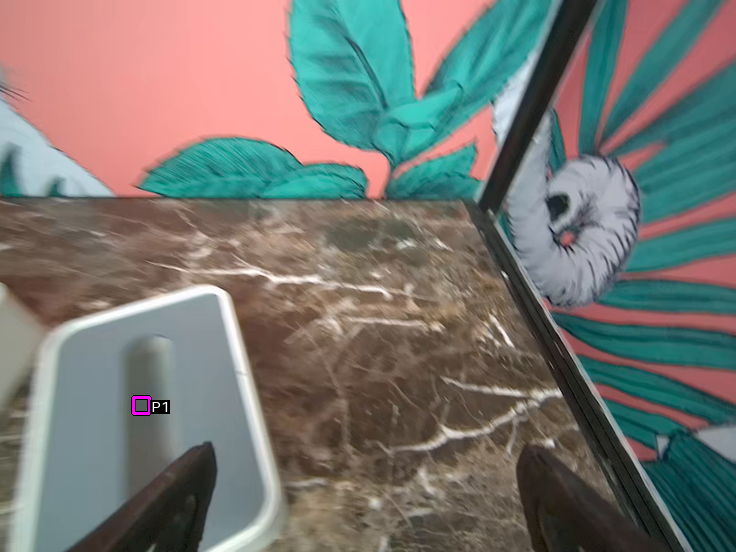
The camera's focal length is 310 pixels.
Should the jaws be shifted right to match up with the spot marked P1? No.
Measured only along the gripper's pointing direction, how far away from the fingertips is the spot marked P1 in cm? Around 8.6 cm.
